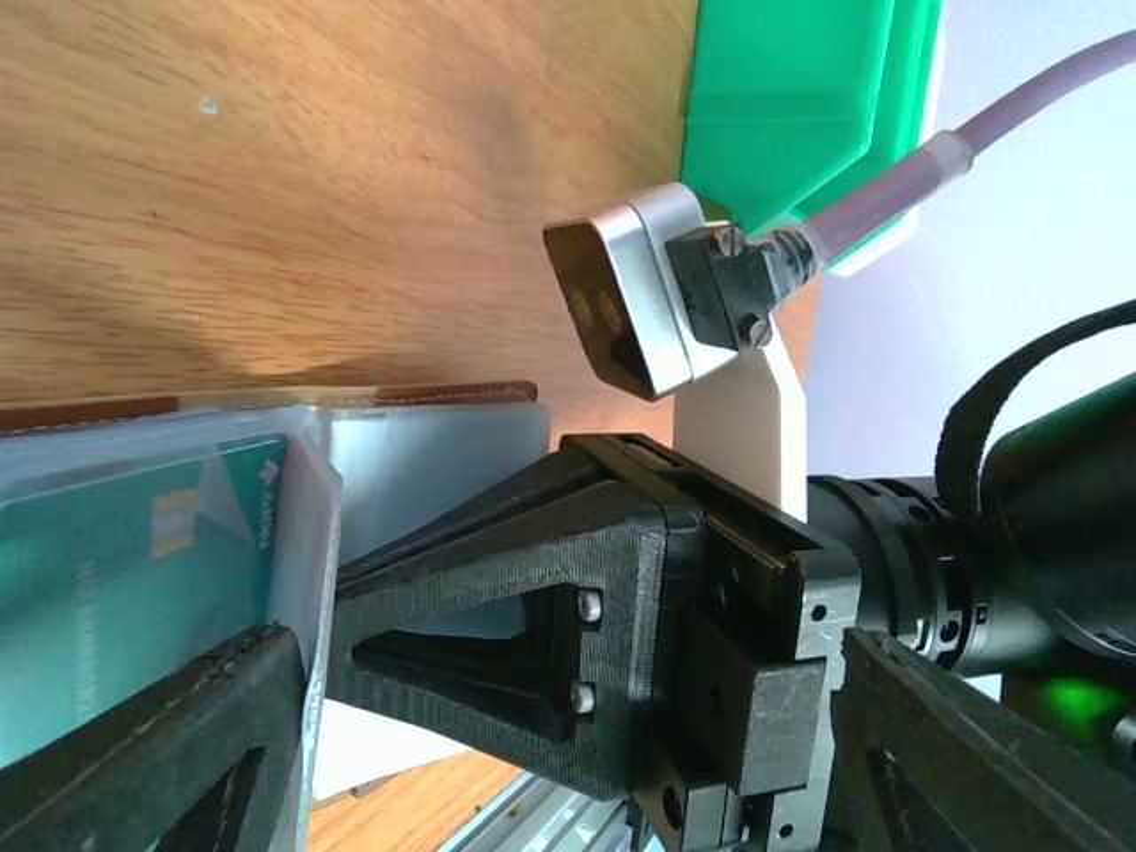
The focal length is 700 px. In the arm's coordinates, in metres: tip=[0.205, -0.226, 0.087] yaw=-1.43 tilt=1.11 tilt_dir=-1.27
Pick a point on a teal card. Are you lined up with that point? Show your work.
Teal card: at (125, 586)
Where the gripper would land if it went straight down: (287, 572)
Error right in the picture ≈ -0.016 m
Error up in the picture ≈ -0.001 m
Picture right, in the arm's axes = (cos(yaw), sin(yaw)) = (cos(-1.43), sin(-1.43)) = (0.140, -0.990)
Picture up, in the arm's axes = (-sin(yaw), cos(yaw)) = (0.990, 0.140)
Move = error right · picture right + error up · picture up = -0.016 · (0.140, -0.990) + (-0.001) · (0.990, 0.140) = (-0.003, 0.016) m
Goal = tip + move = (0.205, -0.226) + (-0.003, 0.016) = (0.202, -0.210) m
Length of the move = √((-0.003)² + 0.016²) = 0.016 m
Lined up (within 0.02 m)? 0.016 < 0.02, so yes
